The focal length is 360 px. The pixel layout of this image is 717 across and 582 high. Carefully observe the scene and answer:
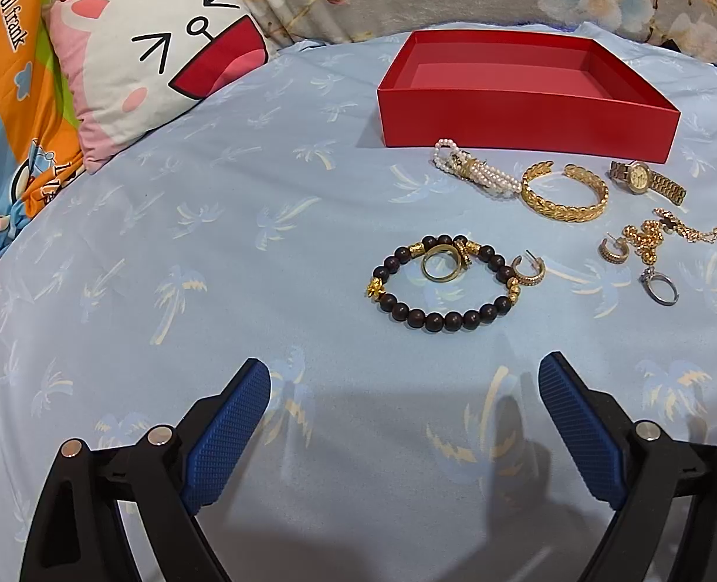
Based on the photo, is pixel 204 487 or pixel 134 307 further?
pixel 134 307

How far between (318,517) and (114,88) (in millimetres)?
542

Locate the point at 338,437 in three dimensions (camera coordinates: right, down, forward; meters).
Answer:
(-0.009, 0.056, 0.131)

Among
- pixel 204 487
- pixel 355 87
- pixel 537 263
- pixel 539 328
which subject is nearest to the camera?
pixel 204 487

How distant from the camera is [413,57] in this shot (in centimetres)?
36.2

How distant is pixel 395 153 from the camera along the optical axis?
0.845 ft

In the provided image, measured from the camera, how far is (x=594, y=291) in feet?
0.48

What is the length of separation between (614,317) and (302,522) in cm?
15.7

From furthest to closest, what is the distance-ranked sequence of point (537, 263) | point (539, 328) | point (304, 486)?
point (537, 263), point (539, 328), point (304, 486)

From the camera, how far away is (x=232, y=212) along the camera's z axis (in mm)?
242

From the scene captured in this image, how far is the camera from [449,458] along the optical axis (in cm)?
11.7

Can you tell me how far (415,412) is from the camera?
13.2cm

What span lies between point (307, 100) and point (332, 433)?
366mm

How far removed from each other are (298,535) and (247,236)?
0.565ft

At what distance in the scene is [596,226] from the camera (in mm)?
173

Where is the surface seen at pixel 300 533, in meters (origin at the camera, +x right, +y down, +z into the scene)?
(-0.024, 0.088, 0.109)

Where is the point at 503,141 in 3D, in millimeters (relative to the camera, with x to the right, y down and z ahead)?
(106, -110, 234)

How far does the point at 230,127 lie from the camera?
363 mm

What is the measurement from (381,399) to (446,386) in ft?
0.09

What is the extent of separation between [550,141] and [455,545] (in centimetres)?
25.9

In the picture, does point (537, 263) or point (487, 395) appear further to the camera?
point (537, 263)

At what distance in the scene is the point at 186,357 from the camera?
0.552ft

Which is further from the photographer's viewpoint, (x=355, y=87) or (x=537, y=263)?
(x=355, y=87)
